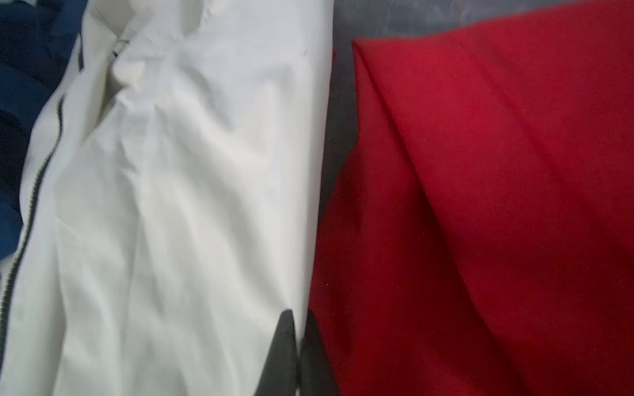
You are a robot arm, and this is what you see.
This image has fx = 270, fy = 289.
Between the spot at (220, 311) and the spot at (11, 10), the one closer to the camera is the spot at (220, 311).
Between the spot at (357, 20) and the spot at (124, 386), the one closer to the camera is the spot at (124, 386).
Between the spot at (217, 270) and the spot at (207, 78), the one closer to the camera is the spot at (217, 270).
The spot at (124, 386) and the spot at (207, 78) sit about 15.7 centimeters from each other.
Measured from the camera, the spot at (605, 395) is 9.1 centimeters away.
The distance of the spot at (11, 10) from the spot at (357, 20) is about 39.2 centimeters.
